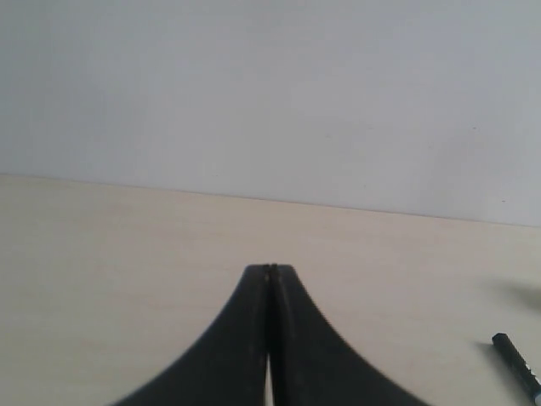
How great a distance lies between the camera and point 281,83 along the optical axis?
61.5 centimetres

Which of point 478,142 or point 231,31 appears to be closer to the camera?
point 231,31

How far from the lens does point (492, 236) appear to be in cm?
67.5

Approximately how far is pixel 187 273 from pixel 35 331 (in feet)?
0.523

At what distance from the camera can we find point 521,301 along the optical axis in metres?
0.515

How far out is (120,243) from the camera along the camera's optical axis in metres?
0.532

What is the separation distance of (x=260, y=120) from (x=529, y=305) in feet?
1.403

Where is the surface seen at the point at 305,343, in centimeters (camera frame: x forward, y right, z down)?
(7.9, 0.6, 2.6)

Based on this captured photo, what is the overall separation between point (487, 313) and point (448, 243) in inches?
6.35

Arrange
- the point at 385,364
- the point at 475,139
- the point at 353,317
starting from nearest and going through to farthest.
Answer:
1. the point at 385,364
2. the point at 353,317
3. the point at 475,139

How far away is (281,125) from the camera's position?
64.6 cm

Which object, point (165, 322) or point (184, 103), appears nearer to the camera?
point (165, 322)

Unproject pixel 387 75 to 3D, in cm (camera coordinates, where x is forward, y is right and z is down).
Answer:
(61.8, 17.4, -19.0)

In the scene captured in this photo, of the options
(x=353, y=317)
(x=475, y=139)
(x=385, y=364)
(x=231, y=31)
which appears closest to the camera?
(x=385, y=364)

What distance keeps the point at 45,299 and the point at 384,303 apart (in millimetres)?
359

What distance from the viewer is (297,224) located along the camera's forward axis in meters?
0.635

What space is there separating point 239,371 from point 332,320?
1.297ft

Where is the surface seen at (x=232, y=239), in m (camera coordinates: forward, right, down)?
(0.571, -0.052, 0.050)

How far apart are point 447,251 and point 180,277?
1.242 feet

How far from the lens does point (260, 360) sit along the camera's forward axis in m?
0.074

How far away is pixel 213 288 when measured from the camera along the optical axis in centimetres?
47.2

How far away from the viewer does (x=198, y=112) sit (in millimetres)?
630
